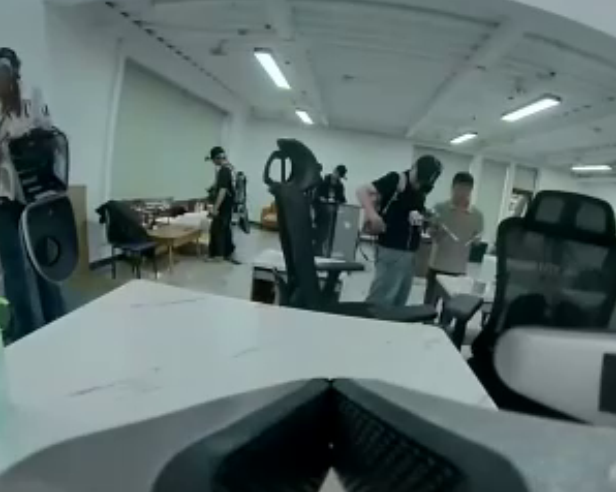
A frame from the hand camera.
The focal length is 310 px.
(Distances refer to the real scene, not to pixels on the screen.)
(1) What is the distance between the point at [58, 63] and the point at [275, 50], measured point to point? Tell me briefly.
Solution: That's roughly 2.31 m.
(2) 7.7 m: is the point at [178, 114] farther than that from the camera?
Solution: No.
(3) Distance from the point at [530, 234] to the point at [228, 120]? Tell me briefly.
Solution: Around 5.07 m.
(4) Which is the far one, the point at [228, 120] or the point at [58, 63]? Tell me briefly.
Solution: The point at [228, 120], by depth.
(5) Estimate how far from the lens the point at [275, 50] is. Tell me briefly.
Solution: Estimated at 3.26 m.
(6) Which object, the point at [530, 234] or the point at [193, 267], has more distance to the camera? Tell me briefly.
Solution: My answer is the point at [193, 267].
